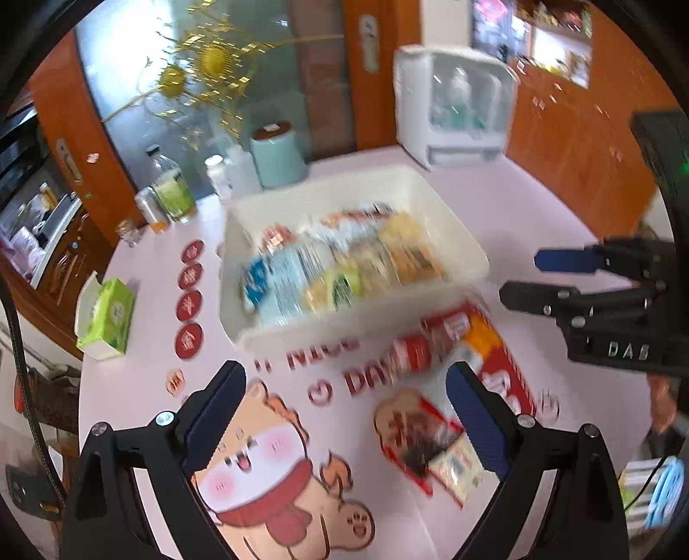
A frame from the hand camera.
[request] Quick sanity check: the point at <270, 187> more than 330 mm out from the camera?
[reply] Yes
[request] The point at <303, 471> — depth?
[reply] About 240 mm from the camera.
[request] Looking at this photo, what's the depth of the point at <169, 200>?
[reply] 465 mm from the camera.
